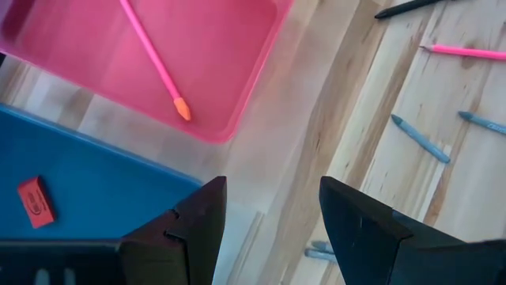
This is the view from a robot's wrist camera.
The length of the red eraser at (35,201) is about 0.05 m.
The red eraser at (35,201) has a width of 0.02 m.
